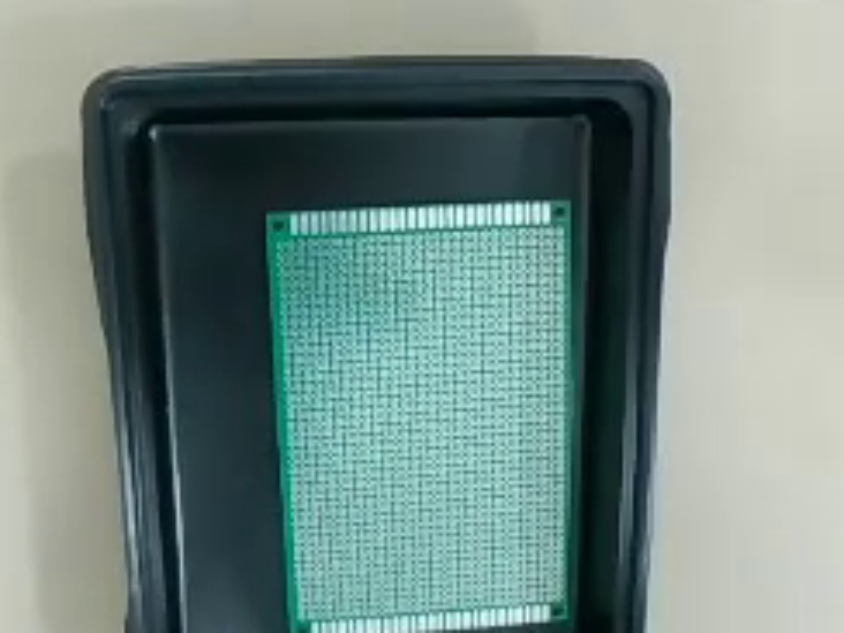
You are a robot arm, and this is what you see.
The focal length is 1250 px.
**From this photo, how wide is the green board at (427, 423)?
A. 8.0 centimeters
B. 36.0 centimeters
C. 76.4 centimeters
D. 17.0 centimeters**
A. 8.0 centimeters

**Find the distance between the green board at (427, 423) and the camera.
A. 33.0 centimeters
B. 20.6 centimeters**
A. 33.0 centimeters

